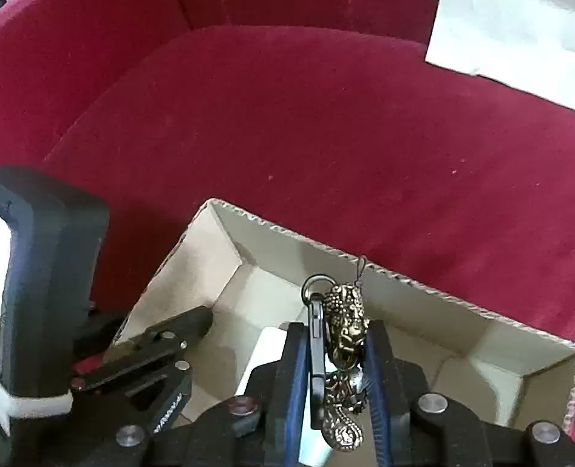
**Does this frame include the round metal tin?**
No

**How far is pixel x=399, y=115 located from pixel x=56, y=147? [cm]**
Around 40.1cm

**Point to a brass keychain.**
x=350, y=362

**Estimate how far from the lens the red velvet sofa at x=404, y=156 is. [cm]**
Around 28.4cm

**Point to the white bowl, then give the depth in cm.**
Can't see any white bowl

